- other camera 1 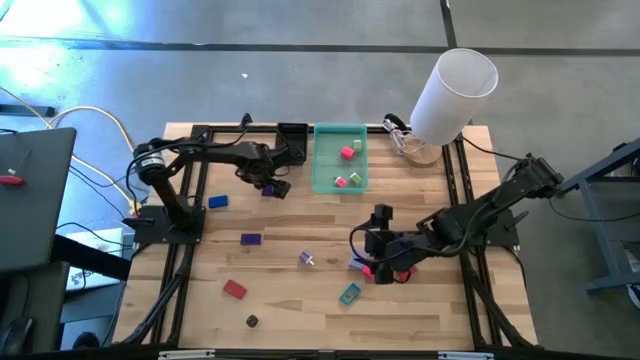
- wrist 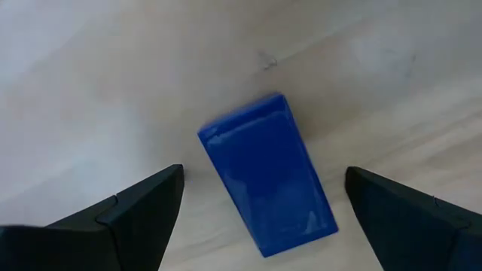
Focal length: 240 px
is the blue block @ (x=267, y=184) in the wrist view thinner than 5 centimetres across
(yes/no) yes
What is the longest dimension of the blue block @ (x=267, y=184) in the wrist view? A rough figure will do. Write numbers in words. six centimetres
